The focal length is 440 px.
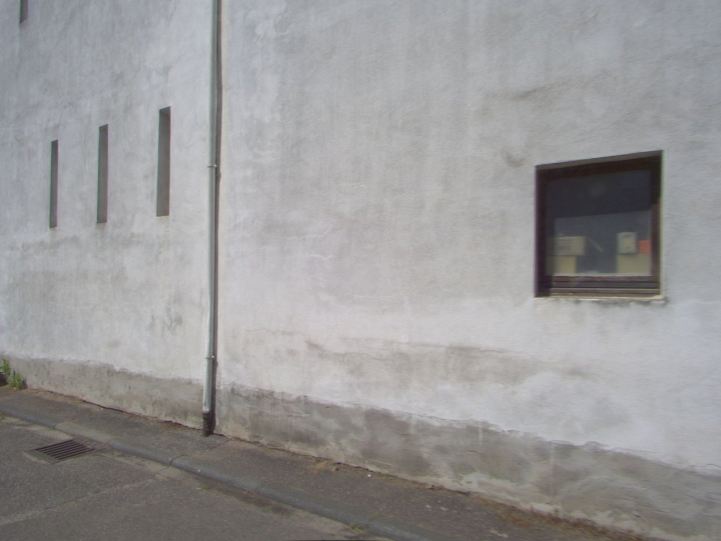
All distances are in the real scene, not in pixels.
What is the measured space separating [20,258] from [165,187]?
11.2 ft

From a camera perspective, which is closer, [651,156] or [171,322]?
[651,156]

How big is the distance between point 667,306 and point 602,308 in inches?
13.4

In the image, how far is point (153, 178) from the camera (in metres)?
5.15

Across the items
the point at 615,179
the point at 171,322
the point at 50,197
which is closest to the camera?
the point at 615,179

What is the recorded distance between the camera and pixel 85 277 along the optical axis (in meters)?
5.80

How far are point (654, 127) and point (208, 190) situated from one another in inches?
154

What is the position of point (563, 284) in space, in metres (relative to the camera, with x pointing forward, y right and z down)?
(3.24, 1.43, 0.10)

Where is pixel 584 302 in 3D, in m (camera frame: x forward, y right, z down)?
(3.03, 1.48, 0.20)

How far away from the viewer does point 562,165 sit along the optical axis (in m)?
3.17

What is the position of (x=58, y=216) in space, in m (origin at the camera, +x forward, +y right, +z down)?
(6.34, -4.50, -0.77)

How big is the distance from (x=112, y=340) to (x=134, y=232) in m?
1.36

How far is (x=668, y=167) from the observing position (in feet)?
9.57

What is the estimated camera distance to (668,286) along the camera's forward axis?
2.89 m

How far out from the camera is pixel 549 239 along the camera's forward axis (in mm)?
3292

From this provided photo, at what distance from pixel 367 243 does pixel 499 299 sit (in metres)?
1.16

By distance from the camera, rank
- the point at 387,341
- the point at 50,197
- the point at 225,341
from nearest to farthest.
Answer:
the point at 387,341, the point at 225,341, the point at 50,197

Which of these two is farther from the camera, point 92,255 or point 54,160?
point 54,160

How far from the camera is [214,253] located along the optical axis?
15.1ft

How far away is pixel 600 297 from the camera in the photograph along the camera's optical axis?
10.2 feet

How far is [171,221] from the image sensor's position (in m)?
5.02

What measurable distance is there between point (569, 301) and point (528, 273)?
317mm

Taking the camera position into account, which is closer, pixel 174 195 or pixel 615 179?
pixel 615 179
